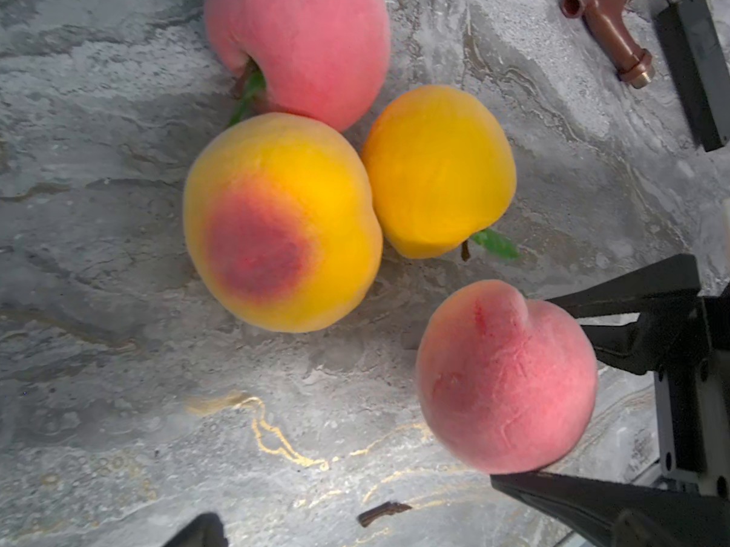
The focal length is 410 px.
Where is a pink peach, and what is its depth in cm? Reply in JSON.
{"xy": [299, 41], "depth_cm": 15.3}
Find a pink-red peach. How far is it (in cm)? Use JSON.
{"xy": [499, 374], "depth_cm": 15.0}
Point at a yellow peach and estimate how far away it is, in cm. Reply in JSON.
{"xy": [281, 222], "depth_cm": 13.7}
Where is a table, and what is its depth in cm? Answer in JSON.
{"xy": [39, 340], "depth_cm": 15.6}
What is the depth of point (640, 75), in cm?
35.9
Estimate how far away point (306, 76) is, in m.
0.16
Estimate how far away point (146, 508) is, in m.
0.17
